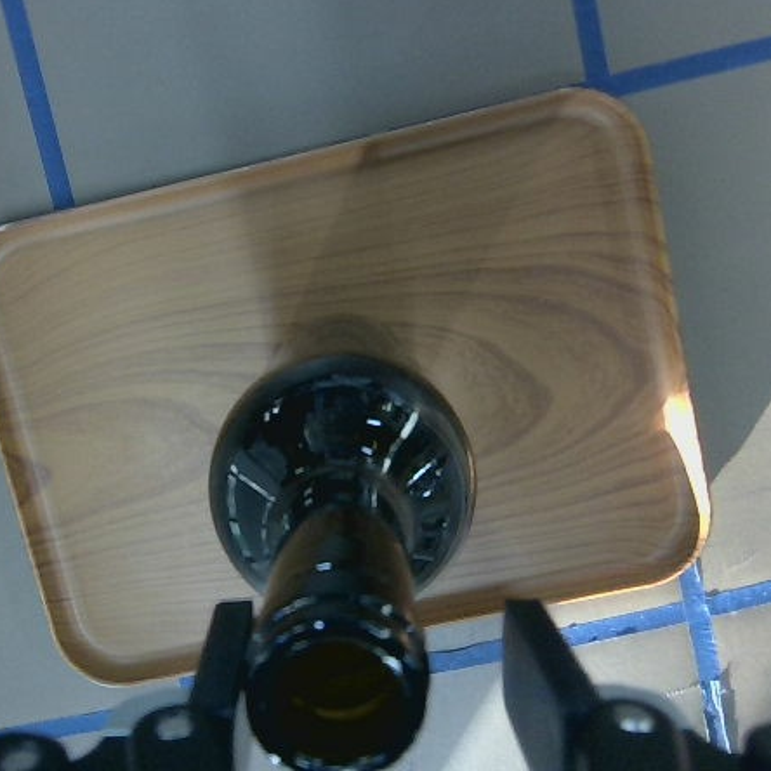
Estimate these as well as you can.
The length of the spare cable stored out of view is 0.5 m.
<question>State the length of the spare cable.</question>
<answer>0.5 m</answer>
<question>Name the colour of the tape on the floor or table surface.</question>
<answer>Blue</answer>
<question>How far forward must the end effector still travel before its fingertips come level with the tray at <157, 339>?</question>
<answer>21.4 cm.</answer>
<question>At what distance from the camera does the wine bottle at <339, 478> appear?</question>
<answer>18.2 cm.</answer>
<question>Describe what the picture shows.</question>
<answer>A dark glass bottle stands on a wood-grain tray, seen from above with black gripper fingers at the bottom edge, on a grey surface marked with blue tape.</answer>
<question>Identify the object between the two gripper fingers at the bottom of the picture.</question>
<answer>A dark glass bottle</answer>
